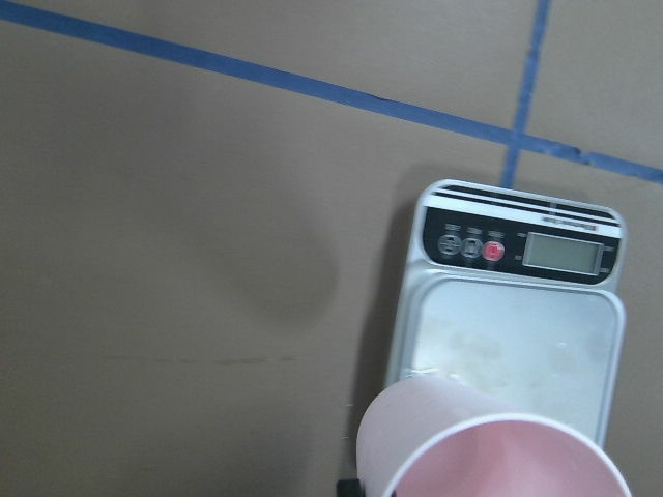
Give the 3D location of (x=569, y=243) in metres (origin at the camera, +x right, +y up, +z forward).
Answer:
(0.153, 0.005, 0.310)

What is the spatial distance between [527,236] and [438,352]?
0.309 ft

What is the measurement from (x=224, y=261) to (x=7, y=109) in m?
0.14

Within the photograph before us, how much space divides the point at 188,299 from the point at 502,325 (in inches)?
7.38

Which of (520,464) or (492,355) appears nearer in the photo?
(520,464)

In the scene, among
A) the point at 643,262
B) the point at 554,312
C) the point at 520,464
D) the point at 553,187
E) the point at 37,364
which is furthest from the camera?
the point at 643,262

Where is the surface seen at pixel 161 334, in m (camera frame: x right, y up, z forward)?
(-0.099, -0.049, 0.280)

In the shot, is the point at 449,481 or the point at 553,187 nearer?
the point at 449,481

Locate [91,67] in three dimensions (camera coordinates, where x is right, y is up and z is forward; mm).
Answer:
(-130, 99, 260)

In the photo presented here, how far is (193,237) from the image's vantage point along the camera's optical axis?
279 mm

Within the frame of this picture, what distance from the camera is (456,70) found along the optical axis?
304mm

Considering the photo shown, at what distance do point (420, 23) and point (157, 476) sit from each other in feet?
1.04

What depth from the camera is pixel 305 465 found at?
12.06 inches

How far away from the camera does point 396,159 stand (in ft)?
0.99

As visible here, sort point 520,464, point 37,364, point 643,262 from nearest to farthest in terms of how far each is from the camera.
1. point 520,464
2. point 37,364
3. point 643,262

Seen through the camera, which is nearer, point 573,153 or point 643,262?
point 573,153

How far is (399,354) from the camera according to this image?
28.3 cm

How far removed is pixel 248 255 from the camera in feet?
0.94

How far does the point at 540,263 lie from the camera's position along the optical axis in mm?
307

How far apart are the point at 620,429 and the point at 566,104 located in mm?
241

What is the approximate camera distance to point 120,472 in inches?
11.10

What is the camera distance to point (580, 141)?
327mm

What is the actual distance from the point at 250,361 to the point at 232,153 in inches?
4.91
